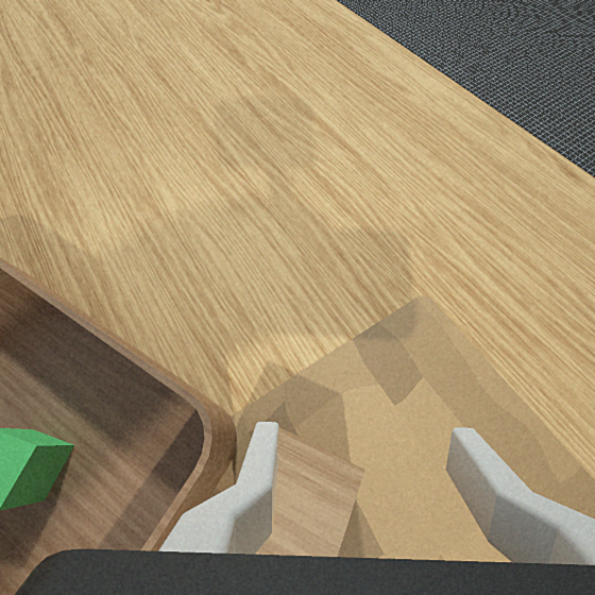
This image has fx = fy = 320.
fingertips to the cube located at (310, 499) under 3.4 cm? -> no
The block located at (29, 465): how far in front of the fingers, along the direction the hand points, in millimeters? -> That'd be 70 mm.
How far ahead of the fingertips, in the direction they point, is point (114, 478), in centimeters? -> 9.0 cm or so.
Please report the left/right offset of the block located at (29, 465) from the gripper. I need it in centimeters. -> 19.5 cm left.
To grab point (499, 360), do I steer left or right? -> Going by the photo, right.
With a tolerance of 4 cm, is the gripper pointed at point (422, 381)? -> no
